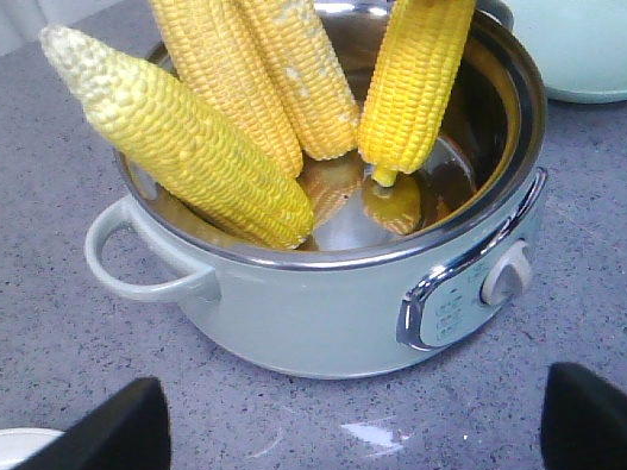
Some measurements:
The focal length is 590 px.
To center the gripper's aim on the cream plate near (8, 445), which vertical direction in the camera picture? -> down
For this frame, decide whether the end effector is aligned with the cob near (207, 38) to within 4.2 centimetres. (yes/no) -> no
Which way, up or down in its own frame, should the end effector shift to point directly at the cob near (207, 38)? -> up
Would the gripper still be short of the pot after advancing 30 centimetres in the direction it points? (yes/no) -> no
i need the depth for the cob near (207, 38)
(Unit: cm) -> 33.2 centimetres
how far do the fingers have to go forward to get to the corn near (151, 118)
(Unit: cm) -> 16.1 centimetres
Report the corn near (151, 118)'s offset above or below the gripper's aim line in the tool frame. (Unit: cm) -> up by 3.6 centimetres
